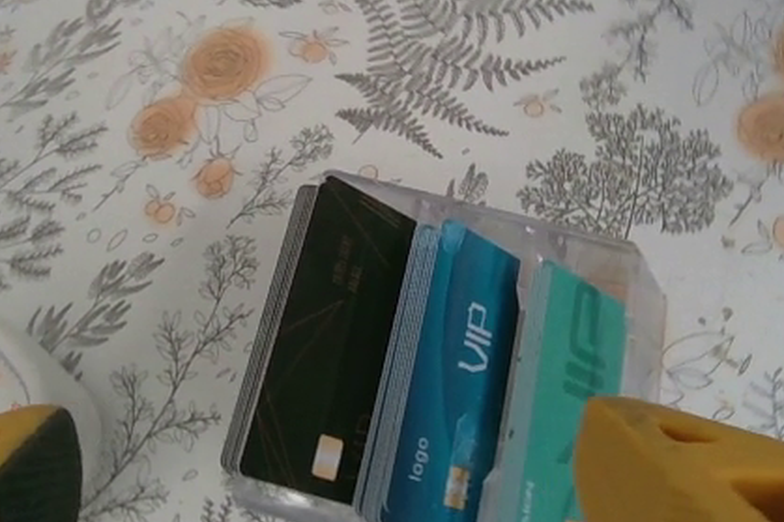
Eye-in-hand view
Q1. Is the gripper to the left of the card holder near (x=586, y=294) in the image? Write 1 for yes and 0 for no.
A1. 1

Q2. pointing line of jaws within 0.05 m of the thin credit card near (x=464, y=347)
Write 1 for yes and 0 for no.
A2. 0

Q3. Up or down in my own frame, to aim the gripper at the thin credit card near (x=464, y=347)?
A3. down

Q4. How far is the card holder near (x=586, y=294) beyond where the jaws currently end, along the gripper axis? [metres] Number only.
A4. 0.123

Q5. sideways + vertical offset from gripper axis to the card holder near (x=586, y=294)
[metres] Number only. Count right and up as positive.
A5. 0.084, -0.064

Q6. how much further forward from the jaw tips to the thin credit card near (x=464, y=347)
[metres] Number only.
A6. 0.108

